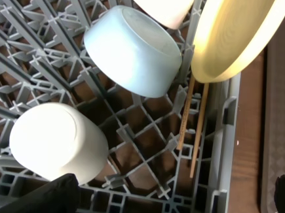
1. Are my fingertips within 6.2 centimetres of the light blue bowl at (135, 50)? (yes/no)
No
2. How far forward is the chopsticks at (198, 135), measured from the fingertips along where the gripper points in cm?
About 17.8 centimetres
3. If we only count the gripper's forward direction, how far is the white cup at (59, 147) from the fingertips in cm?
About 7.0 centimetres
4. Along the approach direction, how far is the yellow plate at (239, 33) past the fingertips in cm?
About 20.1 centimetres
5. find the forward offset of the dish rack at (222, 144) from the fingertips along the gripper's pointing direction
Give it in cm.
About 11.3 centimetres
